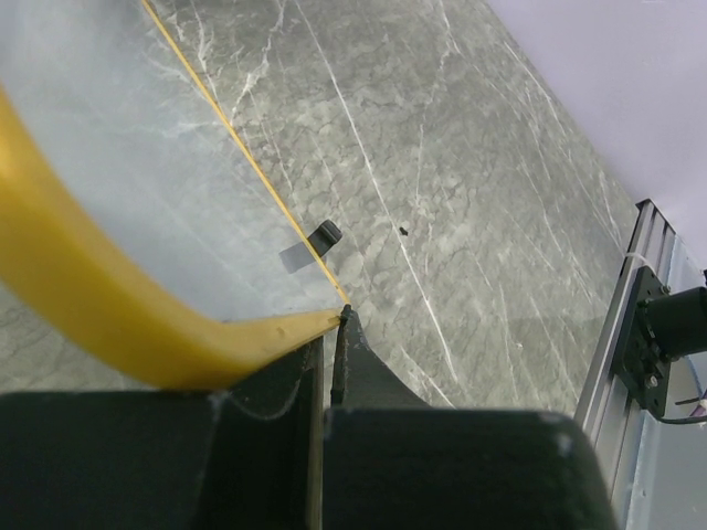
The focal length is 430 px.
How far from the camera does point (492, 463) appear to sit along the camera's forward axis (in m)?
0.031

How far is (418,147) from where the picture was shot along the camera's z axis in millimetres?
368

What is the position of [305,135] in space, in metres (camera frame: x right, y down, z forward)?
(-0.032, -0.091, 0.297)

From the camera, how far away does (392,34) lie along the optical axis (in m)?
0.421

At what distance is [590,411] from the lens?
35.7cm

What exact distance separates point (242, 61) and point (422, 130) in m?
0.165

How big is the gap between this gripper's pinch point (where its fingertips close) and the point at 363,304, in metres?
0.120

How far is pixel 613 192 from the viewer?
0.595m

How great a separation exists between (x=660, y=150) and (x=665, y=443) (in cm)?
43.0

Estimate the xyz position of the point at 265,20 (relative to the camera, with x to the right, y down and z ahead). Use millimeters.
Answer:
(-65, -186, 322)

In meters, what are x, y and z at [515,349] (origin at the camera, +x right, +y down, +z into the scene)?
(0.127, 0.064, 0.335)

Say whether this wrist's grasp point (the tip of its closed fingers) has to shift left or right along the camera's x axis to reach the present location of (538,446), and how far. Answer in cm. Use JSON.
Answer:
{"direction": "right", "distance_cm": 2.0}

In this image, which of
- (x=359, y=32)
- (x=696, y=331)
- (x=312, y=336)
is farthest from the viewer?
(x=696, y=331)

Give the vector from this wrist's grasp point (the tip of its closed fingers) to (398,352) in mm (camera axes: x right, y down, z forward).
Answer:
(35, 35, 119)

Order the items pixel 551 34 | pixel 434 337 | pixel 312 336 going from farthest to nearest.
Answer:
1. pixel 551 34
2. pixel 434 337
3. pixel 312 336

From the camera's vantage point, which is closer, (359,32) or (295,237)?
(295,237)

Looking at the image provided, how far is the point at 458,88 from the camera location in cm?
45.2

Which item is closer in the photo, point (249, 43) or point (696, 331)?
point (249, 43)

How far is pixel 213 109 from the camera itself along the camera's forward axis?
26.8cm

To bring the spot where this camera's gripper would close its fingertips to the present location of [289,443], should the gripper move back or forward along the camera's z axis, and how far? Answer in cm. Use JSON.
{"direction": "back", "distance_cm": 9.3}

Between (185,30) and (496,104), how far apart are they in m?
0.349

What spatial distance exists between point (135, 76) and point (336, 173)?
0.134m

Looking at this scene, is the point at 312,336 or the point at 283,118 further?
the point at 283,118

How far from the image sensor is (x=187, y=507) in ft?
0.104

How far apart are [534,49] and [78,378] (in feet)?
2.262

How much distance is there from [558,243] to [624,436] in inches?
7.38

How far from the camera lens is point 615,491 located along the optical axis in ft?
1.090
